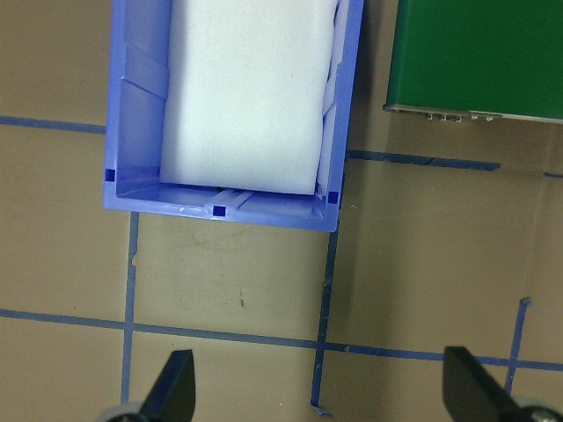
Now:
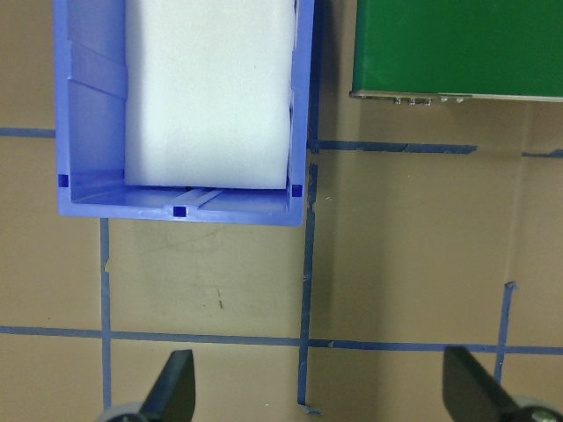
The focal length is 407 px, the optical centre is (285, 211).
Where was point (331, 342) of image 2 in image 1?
[347, 346]
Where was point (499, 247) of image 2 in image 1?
[516, 263]
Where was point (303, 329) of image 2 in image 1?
[321, 332]
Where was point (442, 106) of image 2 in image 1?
[471, 124]
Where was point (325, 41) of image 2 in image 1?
[359, 55]
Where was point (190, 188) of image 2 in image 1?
[221, 189]
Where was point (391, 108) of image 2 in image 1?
[420, 123]
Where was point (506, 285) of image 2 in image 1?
[521, 301]
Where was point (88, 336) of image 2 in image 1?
[111, 327]
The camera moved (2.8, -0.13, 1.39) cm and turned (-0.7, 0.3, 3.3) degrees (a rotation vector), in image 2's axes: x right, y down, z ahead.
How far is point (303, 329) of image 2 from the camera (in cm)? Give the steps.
In image 1: (321, 332)
Lens distortion: small
Corrected for the turn = (321, 332) rotated by (0.7, -0.3, -3.3) degrees = (325, 324)
Shift in x = 325 - 303 = 22 px
Pixels from centre = 325 - 285 = 40 px
Depth = (focal length · move right - pixels from centre · move ahead) / shift = (407 · 2.8 - 40 · 1.39) / 22 = (1139.6 - 55.6) / 22 = 1084 / 22 = 49.3 cm
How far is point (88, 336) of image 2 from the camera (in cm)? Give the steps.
In image 1: (111, 327)
Lens distortion: small
Corrected for the turn = (111, 327) rotated by (0.7, -0.3, -3.3) degrees = (116, 332)
Shift in x = 116 - 88 = 28 px
Pixels from centre = 116 - 285 = -169 px
Depth = (focal length · move right - pixels from centre · move ahead) / shift = (407 · 2.8 - (-169) · 1.39) / 28 = (1139.6 - (-234.91)) / 28 = 1374.51 / 28 = 49.1 cm
